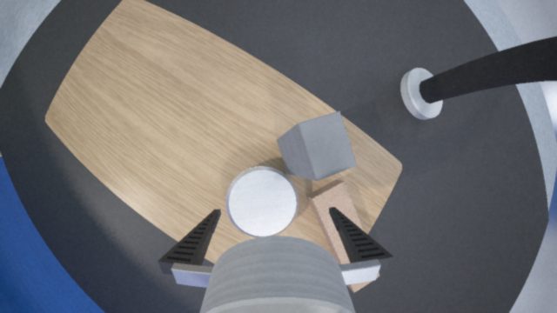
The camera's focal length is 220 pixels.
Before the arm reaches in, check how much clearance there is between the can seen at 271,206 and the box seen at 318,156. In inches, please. 0.2
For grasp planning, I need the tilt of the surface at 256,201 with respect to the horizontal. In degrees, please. 0
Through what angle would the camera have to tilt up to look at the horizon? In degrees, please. 81
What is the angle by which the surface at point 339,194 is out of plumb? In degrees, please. 90
